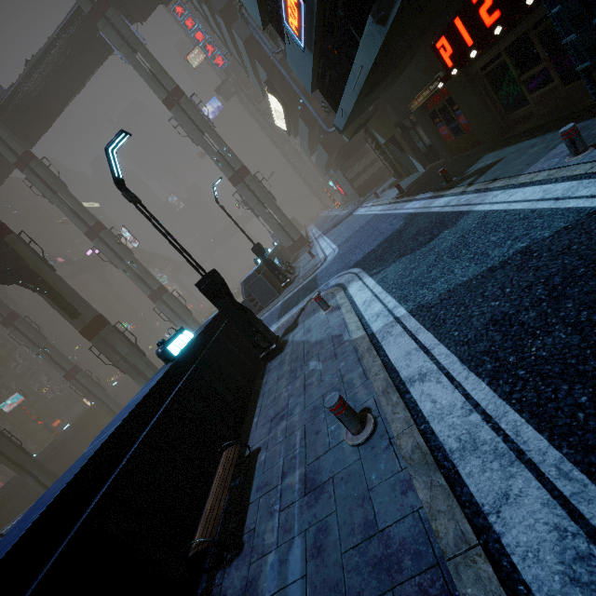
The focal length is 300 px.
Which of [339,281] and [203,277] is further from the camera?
[339,281]

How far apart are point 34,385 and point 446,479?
79.2m

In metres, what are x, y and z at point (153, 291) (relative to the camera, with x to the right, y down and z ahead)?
(-16.05, -0.67, 33.03)

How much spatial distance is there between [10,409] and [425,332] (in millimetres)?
69724

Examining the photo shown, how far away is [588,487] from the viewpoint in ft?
6.36

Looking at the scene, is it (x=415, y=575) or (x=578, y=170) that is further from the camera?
(x=578, y=170)

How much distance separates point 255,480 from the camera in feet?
14.9

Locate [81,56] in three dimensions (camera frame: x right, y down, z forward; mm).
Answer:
(-22081, -24645, 30391)

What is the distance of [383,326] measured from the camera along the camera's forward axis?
18.3 feet

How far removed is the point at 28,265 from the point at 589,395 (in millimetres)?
29186

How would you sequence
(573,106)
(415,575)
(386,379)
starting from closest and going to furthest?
1. (415,575)
2. (386,379)
3. (573,106)

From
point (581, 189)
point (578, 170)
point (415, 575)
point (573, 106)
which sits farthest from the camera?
point (573, 106)

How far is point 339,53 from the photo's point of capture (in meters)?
8.78

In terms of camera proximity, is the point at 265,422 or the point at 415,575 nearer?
the point at 415,575

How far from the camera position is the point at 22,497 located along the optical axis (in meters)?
34.8

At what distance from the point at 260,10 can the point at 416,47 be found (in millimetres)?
6012

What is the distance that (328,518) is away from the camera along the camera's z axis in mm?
3119

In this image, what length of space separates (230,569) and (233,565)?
4 centimetres

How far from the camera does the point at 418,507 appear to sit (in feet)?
8.45

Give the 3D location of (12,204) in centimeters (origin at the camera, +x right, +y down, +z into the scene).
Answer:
(-7567, -2481, 7900)

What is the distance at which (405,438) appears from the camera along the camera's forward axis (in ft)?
10.5

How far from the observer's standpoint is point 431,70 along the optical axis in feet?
33.4

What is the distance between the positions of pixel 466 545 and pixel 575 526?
2.24 feet
